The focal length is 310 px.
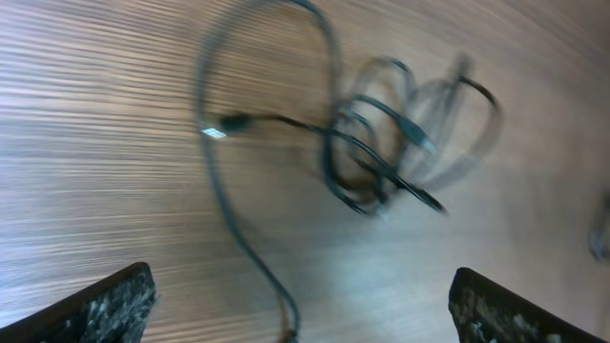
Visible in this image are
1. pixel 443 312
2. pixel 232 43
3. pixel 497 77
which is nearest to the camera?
pixel 232 43

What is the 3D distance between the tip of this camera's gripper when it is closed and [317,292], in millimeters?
169

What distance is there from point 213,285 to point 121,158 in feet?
0.327

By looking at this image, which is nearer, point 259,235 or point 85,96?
point 85,96

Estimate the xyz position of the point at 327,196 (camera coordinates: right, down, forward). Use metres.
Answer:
(0.017, 0.018, 0.236)

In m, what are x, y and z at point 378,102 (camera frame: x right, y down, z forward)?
(0.057, -0.055, 0.241)

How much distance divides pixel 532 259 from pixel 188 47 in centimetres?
50.2

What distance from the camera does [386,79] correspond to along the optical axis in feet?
0.786

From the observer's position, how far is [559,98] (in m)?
0.373

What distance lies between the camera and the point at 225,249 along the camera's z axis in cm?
20.5

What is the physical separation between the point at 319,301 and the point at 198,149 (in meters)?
0.159

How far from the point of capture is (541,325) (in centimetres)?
6.1

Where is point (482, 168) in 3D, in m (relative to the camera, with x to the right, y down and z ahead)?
(0.188, -0.005, 0.326)

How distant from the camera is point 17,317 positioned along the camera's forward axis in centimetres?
15.8

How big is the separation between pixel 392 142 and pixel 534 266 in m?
0.354

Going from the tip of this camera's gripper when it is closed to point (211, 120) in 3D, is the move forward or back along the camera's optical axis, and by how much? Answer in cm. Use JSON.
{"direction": "forward", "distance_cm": 8.8}

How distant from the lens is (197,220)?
0.630 ft

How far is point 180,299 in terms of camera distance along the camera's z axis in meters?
0.197

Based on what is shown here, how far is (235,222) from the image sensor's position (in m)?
0.204

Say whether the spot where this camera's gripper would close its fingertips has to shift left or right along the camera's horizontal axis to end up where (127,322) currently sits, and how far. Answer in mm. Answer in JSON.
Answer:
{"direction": "left", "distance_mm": 47}

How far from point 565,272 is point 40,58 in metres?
0.691

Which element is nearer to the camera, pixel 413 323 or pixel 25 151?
pixel 25 151

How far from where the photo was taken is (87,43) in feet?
0.485

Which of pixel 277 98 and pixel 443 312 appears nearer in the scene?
pixel 277 98

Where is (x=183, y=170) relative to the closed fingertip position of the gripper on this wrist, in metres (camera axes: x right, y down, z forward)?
(-0.071, -0.035, 0.086)

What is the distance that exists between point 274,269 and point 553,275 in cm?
49.2

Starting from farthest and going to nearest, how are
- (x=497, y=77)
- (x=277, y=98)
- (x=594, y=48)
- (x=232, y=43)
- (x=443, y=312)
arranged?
(x=594, y=48) > (x=443, y=312) > (x=497, y=77) > (x=277, y=98) > (x=232, y=43)
